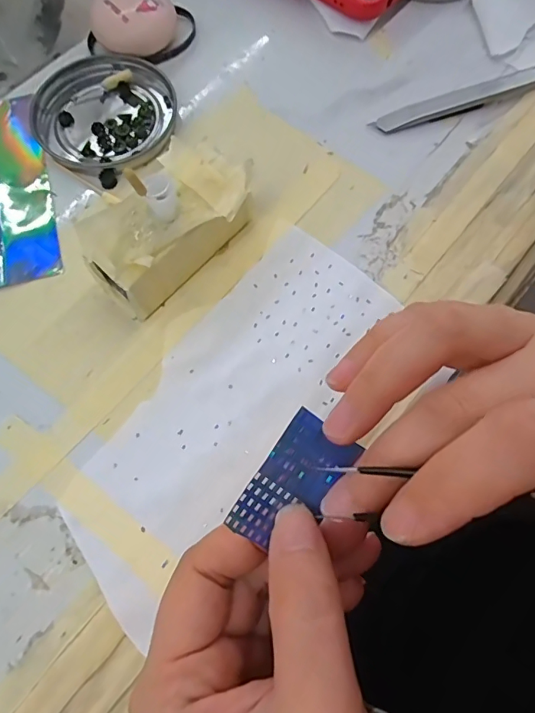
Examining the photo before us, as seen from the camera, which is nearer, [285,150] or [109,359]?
[109,359]

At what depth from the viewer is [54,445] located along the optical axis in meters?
0.21

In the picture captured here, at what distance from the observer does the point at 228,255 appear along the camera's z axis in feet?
0.80

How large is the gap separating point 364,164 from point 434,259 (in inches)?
2.69

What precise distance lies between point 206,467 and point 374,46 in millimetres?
269

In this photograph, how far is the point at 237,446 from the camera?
0.21 metres

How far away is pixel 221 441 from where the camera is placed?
0.21 metres

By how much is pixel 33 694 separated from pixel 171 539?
0.07 metres

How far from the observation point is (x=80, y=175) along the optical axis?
259 mm

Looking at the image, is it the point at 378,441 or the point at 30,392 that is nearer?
the point at 378,441

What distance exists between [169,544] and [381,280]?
157 millimetres

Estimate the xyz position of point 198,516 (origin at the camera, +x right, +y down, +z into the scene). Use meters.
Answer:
(-0.029, 0.068, 0.201)

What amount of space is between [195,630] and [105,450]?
9.3 cm

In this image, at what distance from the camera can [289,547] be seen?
0.466 feet

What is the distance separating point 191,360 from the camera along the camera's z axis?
0.733 feet

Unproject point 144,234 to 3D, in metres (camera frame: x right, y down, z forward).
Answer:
(-0.054, -0.053, 0.208)

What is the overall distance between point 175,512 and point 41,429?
0.07 meters

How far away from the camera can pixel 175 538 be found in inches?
7.81

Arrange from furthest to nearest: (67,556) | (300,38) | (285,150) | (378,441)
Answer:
(300,38)
(285,150)
(67,556)
(378,441)

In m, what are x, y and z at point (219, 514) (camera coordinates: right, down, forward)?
(-0.020, 0.067, 0.201)

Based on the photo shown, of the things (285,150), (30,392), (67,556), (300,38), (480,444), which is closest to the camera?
(480,444)

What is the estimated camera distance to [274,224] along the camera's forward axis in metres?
0.25

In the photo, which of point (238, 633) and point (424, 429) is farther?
point (238, 633)
